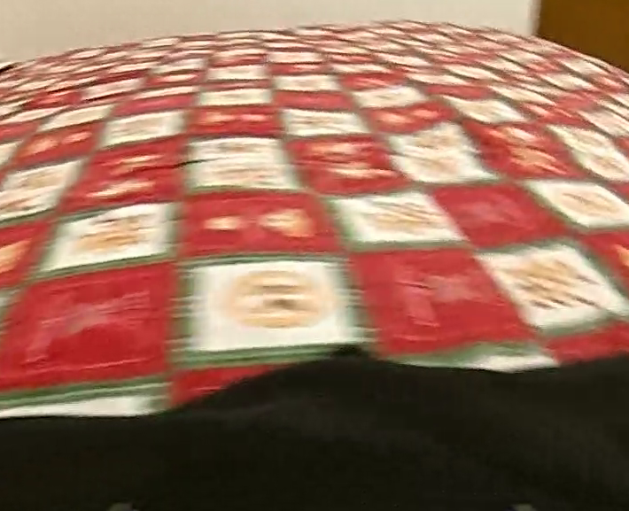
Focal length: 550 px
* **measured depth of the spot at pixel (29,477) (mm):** 152
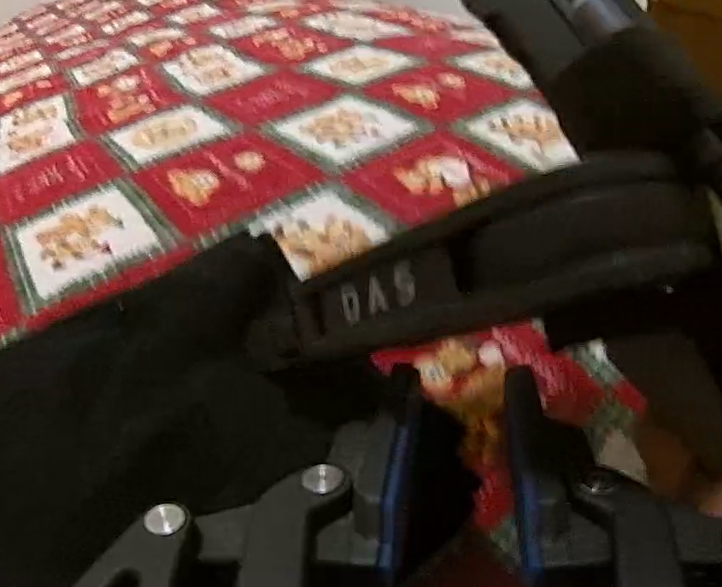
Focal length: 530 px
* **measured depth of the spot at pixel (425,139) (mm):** 344
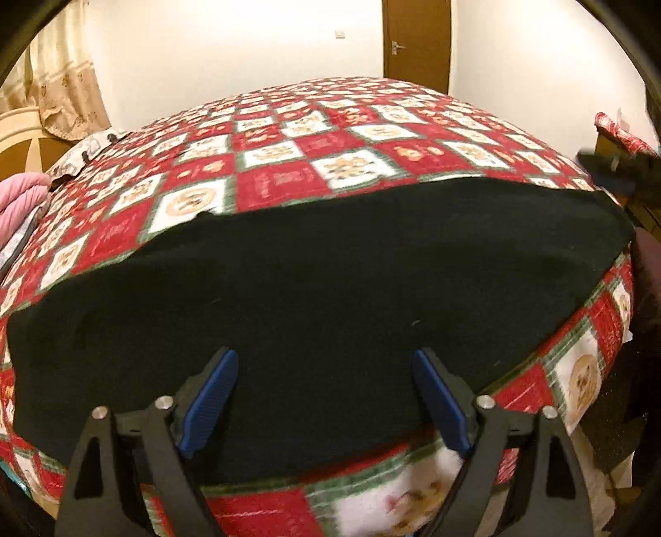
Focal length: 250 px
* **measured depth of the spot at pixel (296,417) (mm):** 92
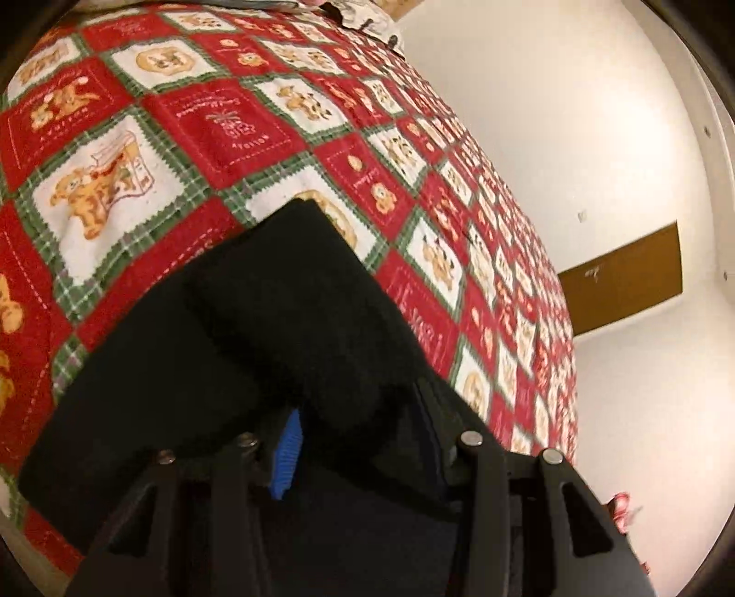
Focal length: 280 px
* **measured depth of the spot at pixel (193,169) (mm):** 112
